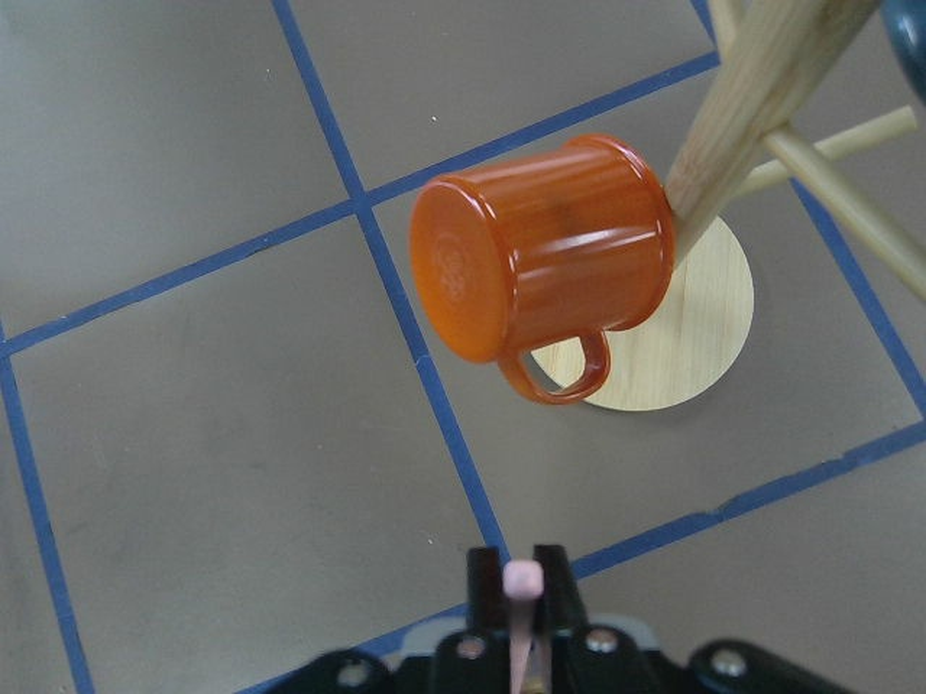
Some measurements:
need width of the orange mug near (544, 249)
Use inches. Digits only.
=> 3.6
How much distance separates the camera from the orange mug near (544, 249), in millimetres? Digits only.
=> 212
